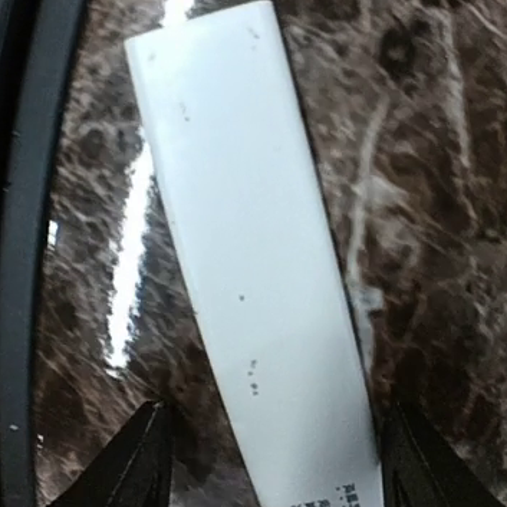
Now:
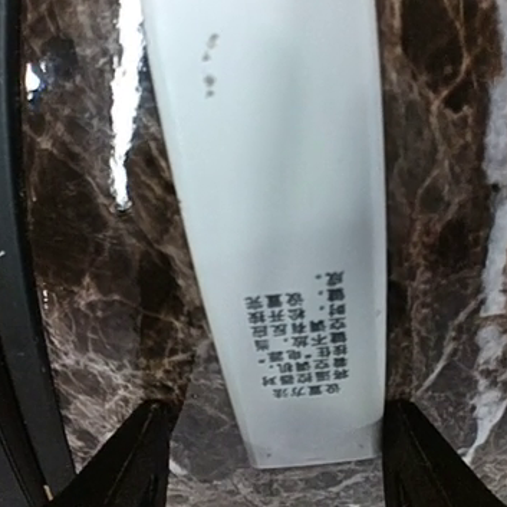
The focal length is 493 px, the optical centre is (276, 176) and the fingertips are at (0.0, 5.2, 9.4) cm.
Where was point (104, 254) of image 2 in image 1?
[87, 441]
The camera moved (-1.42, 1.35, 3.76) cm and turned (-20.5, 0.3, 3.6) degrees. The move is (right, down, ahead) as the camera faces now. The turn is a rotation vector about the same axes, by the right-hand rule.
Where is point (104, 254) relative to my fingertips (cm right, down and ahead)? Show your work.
Same point in image 1: (87, 441)
Lens distortion: too large to triangulate
Estimated depth ≈ 7.5 cm
Right of the camera ≈ -2.8 cm
Down from the camera ≈ 1.3 cm
From the fingertips = (right, down, depth) - fingertips = (-2.8, 1.3, 7.5) - (0.0, 5.2, 9.4) = (-2.8, -3.9, -1.9) cm
Would closing now pinch that exact spot? no
